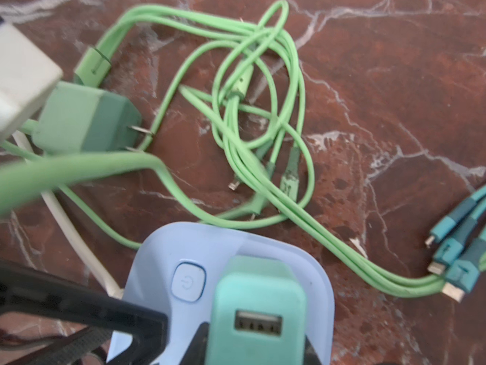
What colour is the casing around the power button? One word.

Blue

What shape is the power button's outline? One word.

Square

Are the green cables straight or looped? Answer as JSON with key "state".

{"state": "looped"}

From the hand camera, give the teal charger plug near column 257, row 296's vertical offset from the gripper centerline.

Roughly 1.3 inches up.

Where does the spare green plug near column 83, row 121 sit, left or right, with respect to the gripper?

Hmm, left.

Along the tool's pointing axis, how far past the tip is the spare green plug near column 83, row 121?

I'd say 3.3 inches.

